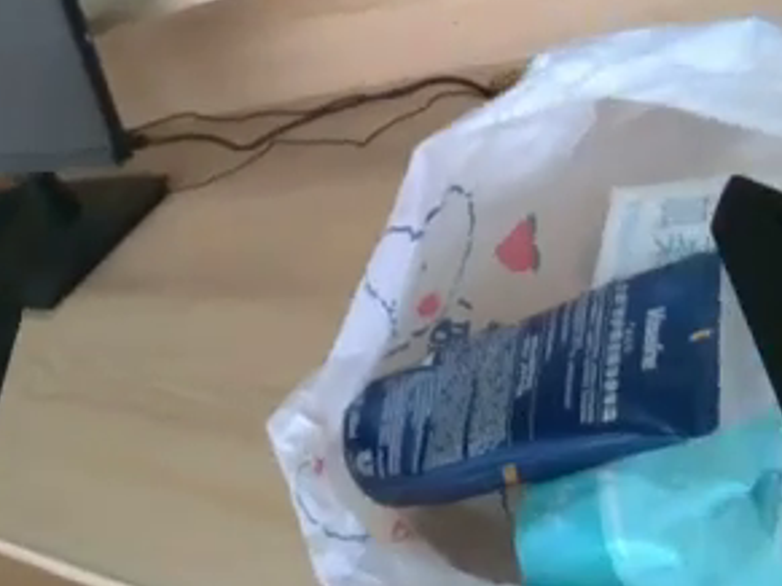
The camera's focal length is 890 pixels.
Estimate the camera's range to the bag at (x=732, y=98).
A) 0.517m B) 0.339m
B)
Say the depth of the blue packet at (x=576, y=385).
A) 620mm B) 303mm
B)
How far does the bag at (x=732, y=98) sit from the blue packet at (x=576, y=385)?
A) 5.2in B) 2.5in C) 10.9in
A)
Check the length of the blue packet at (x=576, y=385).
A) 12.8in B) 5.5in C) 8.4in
B)
